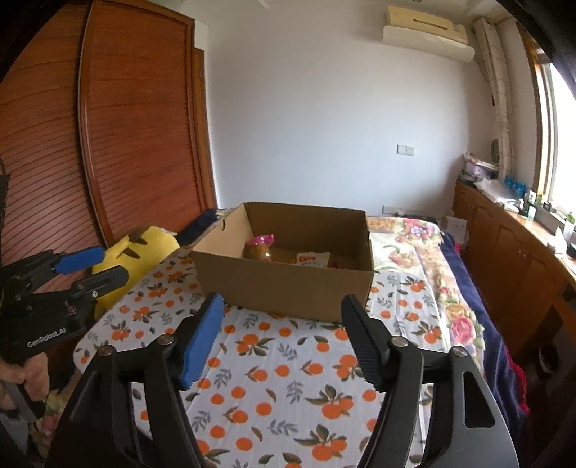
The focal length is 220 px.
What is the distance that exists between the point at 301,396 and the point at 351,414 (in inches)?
2.93

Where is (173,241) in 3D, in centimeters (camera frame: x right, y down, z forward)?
(-39.3, 1.1, 73.2)

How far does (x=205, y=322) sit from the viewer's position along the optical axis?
0.294ft

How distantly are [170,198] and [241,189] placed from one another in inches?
51.49

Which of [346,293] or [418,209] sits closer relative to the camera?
[346,293]

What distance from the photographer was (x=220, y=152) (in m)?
2.151

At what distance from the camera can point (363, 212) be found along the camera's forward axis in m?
0.473

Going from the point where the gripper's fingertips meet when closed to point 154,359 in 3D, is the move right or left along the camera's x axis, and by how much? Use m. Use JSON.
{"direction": "left", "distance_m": 0.048}

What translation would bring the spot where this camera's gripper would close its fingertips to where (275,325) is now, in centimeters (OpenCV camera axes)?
(-1.2, 11.4, 23.5)

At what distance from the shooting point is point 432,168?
1635mm

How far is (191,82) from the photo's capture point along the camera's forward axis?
3.153 feet

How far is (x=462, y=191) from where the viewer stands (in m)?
1.480

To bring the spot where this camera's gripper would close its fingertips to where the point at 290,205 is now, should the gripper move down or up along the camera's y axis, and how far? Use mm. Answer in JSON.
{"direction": "up", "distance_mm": 116}

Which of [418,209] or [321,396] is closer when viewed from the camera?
[321,396]

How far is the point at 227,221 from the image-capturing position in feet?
1.559

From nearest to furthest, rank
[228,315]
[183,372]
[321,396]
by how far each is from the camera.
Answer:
[183,372], [321,396], [228,315]

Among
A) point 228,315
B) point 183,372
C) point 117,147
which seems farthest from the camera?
point 117,147

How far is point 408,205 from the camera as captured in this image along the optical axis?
1872 mm

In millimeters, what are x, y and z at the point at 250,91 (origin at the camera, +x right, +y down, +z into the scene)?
(-305, -1406, 1764)

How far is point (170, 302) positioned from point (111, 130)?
738mm

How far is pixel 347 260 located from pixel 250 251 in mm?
236

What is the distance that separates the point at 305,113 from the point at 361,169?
28.28 inches

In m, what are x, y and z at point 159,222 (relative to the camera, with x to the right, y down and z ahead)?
(-0.605, -0.080, 0.969)

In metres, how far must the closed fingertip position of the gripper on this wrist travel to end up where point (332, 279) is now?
0.194

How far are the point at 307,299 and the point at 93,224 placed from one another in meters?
0.830

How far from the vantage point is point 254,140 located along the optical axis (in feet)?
6.574

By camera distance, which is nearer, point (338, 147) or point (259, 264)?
point (259, 264)
